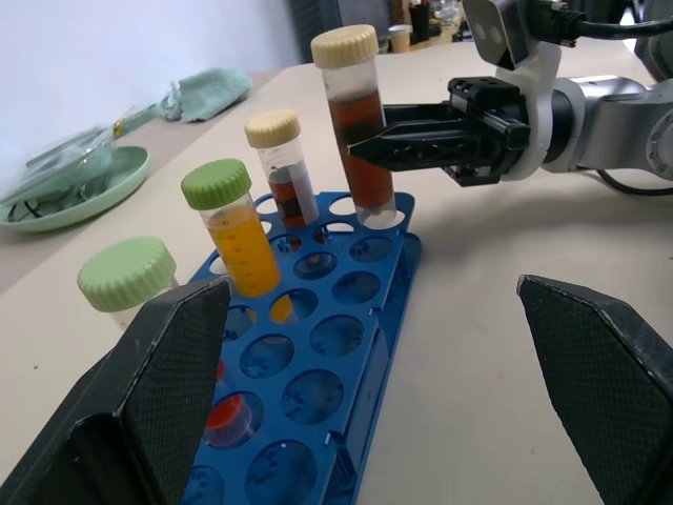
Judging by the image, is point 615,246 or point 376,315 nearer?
point 376,315

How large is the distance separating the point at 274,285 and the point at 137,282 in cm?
9.9

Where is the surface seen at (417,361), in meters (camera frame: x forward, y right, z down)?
(0.231, 0.045, 0.059)

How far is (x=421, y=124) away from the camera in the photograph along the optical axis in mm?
236

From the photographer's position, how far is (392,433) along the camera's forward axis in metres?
0.200

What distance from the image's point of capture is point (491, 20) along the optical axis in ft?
0.709

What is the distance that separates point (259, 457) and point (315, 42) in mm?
196

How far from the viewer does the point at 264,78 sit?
853 millimetres

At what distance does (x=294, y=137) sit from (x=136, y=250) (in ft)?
0.419

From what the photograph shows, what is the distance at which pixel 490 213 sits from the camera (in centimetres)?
32.5

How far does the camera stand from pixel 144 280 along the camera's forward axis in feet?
0.494

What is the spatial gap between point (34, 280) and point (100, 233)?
0.265 ft

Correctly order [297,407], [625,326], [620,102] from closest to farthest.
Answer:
[625,326]
[297,407]
[620,102]

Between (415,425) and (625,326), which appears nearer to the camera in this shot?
(625,326)

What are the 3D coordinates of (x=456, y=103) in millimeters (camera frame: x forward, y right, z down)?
(261, 75, -96)

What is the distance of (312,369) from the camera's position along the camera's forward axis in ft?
0.608

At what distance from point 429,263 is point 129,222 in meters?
0.338

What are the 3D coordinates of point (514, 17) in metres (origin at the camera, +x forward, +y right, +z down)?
(0.206, 0.089, -0.120)

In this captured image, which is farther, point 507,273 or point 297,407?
point 507,273

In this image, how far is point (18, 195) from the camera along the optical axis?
46.8 centimetres

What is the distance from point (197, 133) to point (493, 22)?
542 millimetres

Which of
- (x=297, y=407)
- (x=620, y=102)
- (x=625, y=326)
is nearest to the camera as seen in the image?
(x=625, y=326)

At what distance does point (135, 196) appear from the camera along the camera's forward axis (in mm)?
510
